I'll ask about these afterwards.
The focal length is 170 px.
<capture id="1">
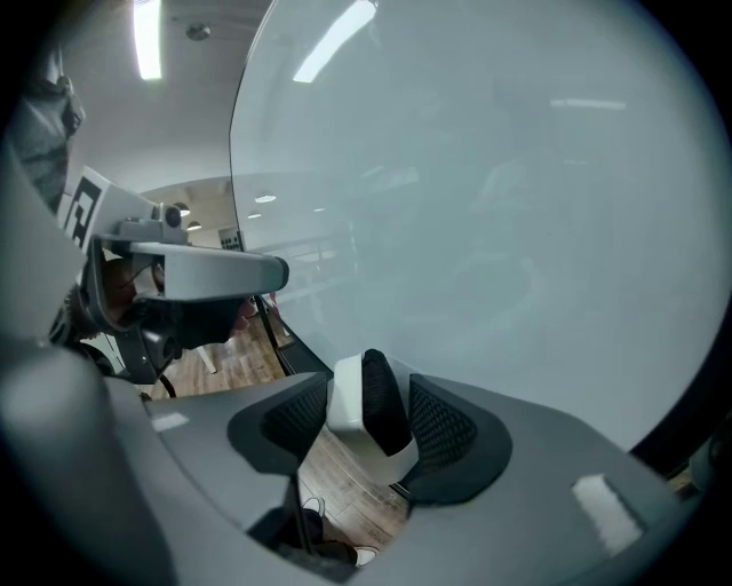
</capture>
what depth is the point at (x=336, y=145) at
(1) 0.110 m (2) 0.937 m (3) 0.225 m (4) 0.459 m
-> 1
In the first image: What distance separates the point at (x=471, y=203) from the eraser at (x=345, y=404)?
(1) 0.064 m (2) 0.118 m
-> 2
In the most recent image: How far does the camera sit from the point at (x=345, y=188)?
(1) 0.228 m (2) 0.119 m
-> 2
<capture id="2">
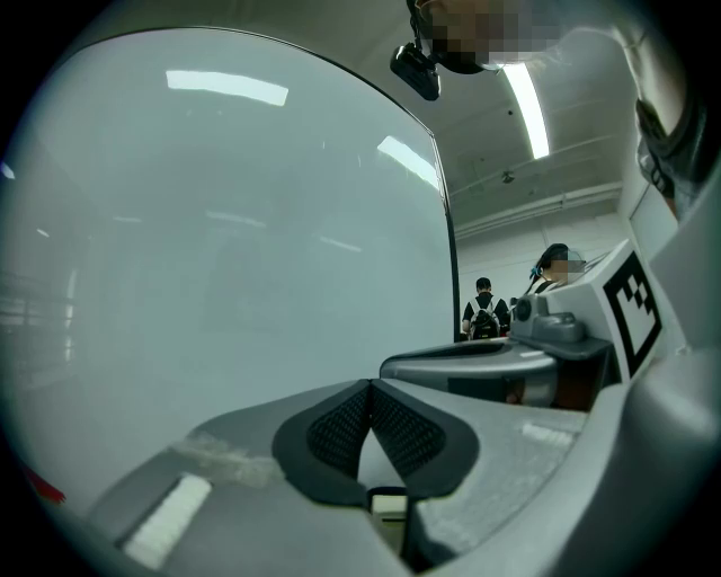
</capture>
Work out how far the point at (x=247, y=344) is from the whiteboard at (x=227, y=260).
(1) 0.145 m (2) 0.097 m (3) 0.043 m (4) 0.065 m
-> 4
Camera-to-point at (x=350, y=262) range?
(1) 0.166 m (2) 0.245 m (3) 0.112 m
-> 1
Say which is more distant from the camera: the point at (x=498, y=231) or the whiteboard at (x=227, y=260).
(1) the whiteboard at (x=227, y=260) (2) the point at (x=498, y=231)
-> 2
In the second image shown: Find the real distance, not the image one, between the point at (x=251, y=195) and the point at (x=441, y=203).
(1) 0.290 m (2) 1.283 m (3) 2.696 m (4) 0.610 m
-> 1
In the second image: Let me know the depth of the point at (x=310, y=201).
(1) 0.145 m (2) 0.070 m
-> 1
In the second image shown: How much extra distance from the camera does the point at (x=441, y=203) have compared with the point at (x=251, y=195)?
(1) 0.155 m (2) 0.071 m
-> 1
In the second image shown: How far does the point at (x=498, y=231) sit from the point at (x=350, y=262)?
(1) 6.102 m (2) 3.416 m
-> 2
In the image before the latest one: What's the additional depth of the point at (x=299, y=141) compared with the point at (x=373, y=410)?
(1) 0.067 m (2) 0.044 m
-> 1
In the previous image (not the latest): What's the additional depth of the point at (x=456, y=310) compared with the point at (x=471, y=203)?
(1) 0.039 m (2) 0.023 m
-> 2
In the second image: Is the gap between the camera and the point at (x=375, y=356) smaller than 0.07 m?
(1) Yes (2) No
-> 2
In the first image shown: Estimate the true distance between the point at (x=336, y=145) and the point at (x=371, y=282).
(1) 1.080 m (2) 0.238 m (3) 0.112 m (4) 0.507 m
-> 3
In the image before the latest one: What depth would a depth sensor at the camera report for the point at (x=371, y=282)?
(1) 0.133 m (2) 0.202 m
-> 1
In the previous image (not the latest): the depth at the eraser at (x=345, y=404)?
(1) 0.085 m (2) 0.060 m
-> 1
